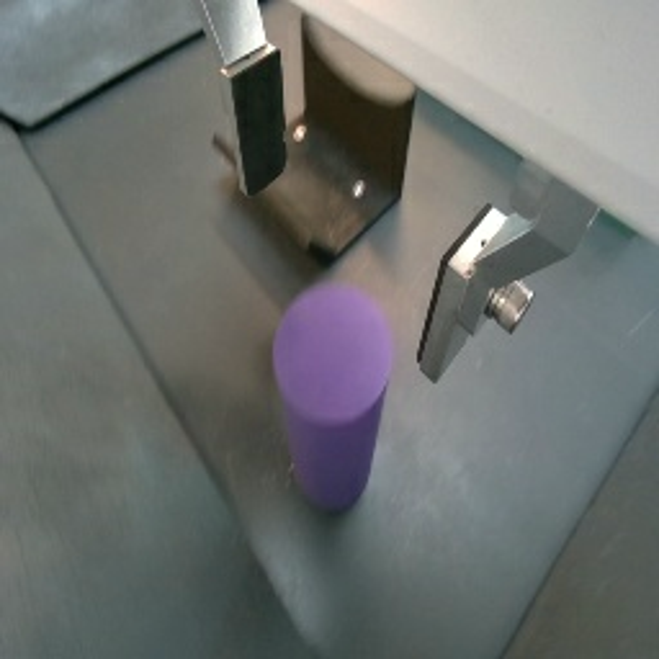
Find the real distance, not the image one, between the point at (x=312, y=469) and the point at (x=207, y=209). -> ~8.5 inches
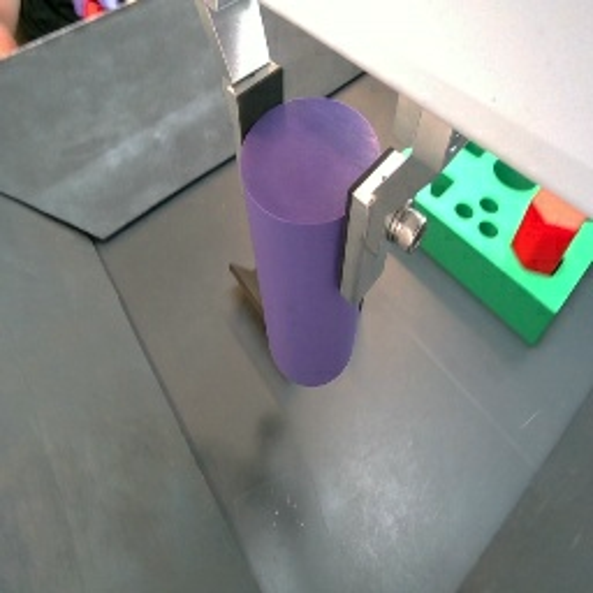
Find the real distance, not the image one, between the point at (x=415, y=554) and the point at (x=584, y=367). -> ~9.6 inches
